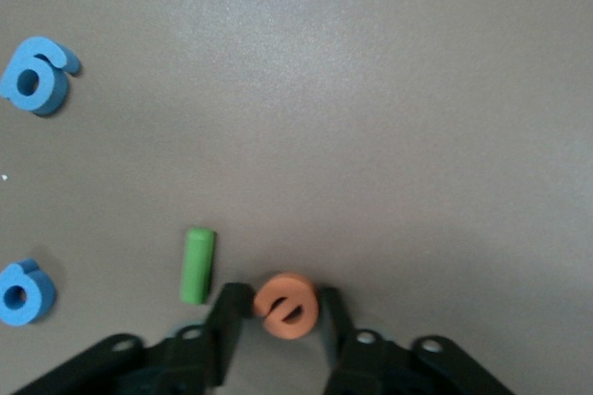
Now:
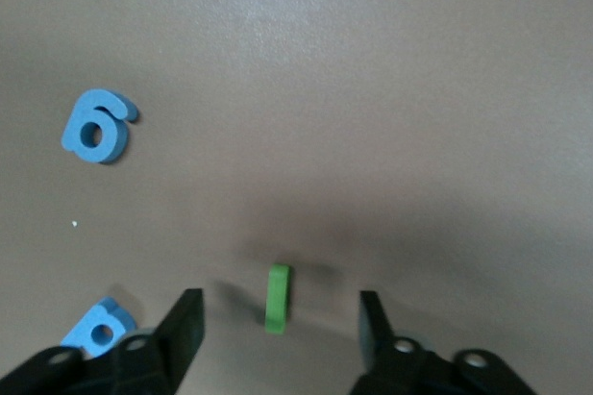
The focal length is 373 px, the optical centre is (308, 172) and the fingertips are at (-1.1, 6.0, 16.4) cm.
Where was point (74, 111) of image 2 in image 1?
[14, 57]
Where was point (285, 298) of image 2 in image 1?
[206, 266]
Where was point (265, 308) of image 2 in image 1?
[181, 274]
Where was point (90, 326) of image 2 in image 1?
[4, 286]
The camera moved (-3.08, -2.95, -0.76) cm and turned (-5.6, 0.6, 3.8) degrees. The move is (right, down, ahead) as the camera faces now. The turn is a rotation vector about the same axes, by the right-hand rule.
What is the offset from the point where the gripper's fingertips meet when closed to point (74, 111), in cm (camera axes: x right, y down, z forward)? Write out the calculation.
Match in image 1: (14, 57)
Lens distortion: small
Without the rotation = (14, 57) rotated by (5.6, -0.6, -3.8) degrees = (-11, 36)
Parallax in x = -11 - 74 = -85 px
Pixels from centre = -11 - 308 = -319 px
Depth = (focal length * move right - pixels from centre * move ahead) / parallax = (373 * (-3.08) - (-319) * (-0.76)) / (-85) = (-1148.84 - 242.44) / (-85) = -1391.28 / (-85) = 16.4 cm
Right of the camera = (x - centre x) * depth / focal length = (74 - 308) * 16.4 / 373 = -10.3 cm
Down from the camera = (y - centre y) * depth / focal length = (111 - 172) * 16.4 / 373 = -2.7 cm
From the fingertips = (right, down, depth) - fingertips = (-10.3, -2.7, 16.4) - (-1.1, 6.0, 16.4) = (-9.2, -8.7, 0.0) cm
Is that point where the fingertips would close? no
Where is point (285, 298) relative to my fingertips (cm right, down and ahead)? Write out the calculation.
Match in image 1: (206, 266)
Lens distortion: small
Without the rotation = (206, 266) rotated by (5.6, -0.6, -3.8) degrees = (209, 235)
Parallax in x = 209 - 285 = -76 px
Pixels from centre = 209 - 308 = -99 px
Depth = (focal length * move right - pixels from centre * move ahead) / parallax = (373 * (-3.08) - (-99) * (-0.76)) / (-76) = (-1148.84 - 75.24) / (-76) = -1224.08 / (-76) = 16.1 cm
Right of the camera = (x - centre x) * depth / focal length = (285 - 308) * 16.1 / 373 = -1.0 cm
Down from the camera = (y - centre y) * depth / focal length = (298 - 172) * 16.1 / 373 = 5.4 cm
From the fingertips = (right, down, depth) - fingertips = (-1.0, 5.4, 16.1) - (-1.1, 6.0, 16.4) = (0.1, -0.6, -0.3) cm
Is that point where the fingertips would close? yes
